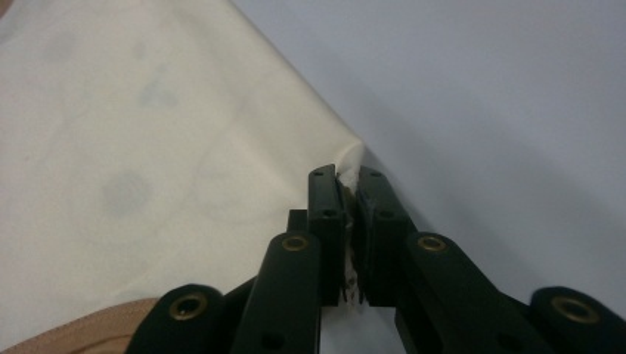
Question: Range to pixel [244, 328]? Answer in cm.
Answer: 5.4 cm.

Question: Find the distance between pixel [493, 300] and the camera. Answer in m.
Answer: 0.057 m.

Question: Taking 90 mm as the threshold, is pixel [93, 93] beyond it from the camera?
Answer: Yes.

